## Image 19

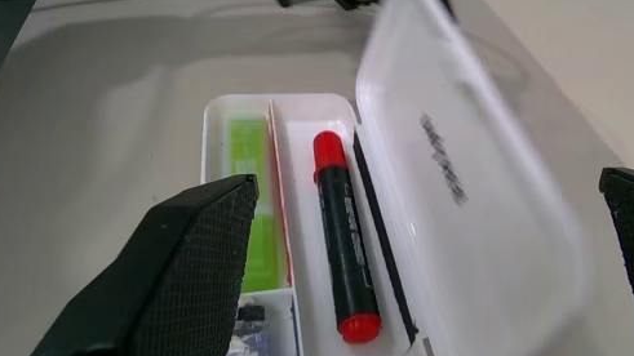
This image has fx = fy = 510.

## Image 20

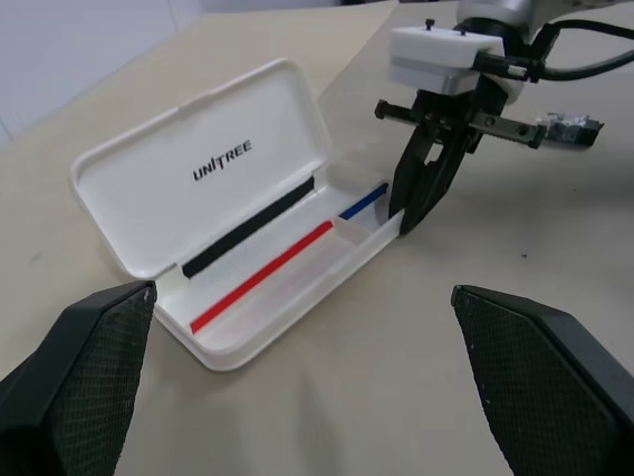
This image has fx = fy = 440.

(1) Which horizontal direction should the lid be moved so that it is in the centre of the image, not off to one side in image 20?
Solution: Right.
